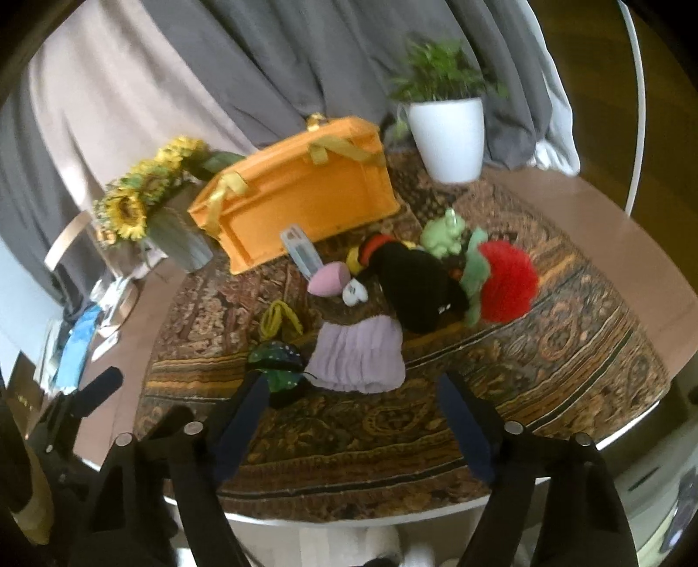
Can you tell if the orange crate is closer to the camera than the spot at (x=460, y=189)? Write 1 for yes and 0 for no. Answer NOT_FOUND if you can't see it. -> 1
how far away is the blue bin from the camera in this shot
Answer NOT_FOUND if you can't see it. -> NOT_FOUND
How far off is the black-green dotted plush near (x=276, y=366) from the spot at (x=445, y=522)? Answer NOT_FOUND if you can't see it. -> 0.190 m.
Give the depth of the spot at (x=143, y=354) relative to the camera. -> 0.382 m.
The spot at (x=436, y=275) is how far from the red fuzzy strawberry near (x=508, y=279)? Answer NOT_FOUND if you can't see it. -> 0.065 m.
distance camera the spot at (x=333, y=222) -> 0.397 m.
